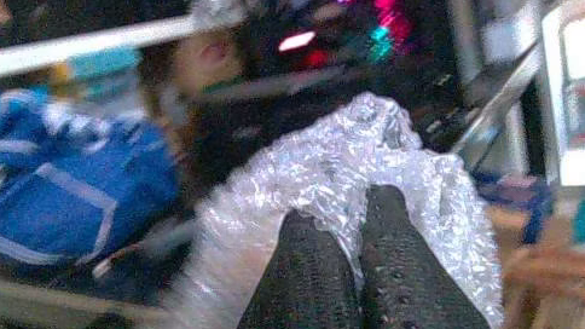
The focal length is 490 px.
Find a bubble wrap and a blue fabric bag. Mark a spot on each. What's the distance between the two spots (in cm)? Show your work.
Bubble wrap: pixel (318, 171), depth ~ 10.7 cm
Blue fabric bag: pixel (74, 183), depth ~ 63.0 cm
Gap in the image plane ~ 30.0 cm
Depth gap = 63.0 - 10.7 = 52.3 cm
Distance = sqrt(gap in the image plane**2 + depth gap**2) = sqrt(30.0**2 + 52.3**2) = 60.3 cm
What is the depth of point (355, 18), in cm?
94.9
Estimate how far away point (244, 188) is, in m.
0.117
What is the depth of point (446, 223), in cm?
11.3
